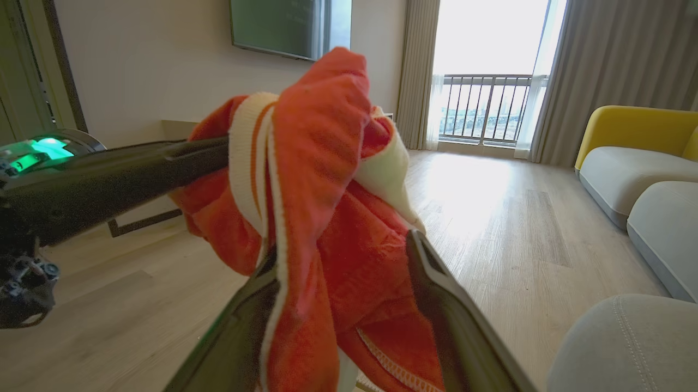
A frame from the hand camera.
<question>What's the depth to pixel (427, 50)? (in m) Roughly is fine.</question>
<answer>3.3</answer>
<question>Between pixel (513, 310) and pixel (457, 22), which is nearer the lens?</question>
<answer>pixel (513, 310)</answer>
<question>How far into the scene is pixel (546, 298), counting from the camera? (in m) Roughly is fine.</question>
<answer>0.9</answer>
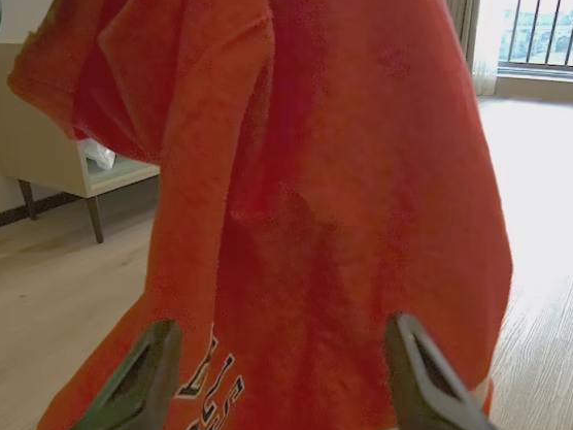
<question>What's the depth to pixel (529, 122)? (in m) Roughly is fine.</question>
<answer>2.8</answer>
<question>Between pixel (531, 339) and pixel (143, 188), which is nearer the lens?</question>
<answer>pixel (531, 339)</answer>
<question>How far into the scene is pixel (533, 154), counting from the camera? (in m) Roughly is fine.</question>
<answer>2.2</answer>
